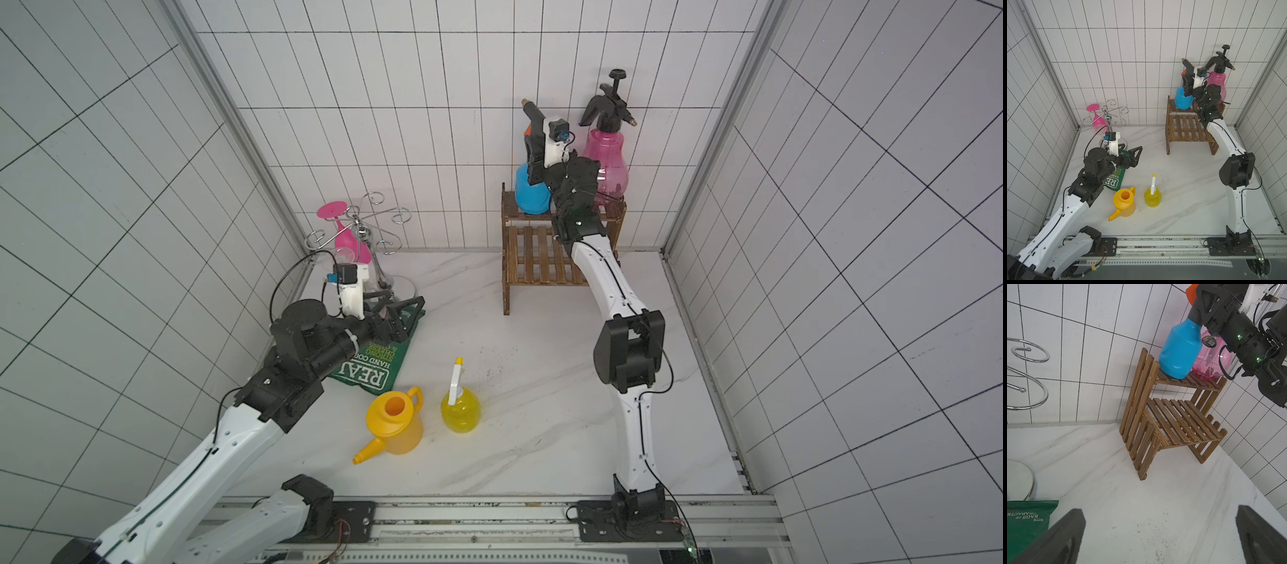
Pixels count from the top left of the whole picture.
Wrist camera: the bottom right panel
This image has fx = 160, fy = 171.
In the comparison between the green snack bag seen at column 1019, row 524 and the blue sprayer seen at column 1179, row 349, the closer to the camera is the green snack bag.
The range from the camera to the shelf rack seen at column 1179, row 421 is 50.5 centimeters.
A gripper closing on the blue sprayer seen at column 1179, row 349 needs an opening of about 8.8 centimeters.
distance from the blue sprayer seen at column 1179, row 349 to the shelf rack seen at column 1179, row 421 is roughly 20.5 centimeters
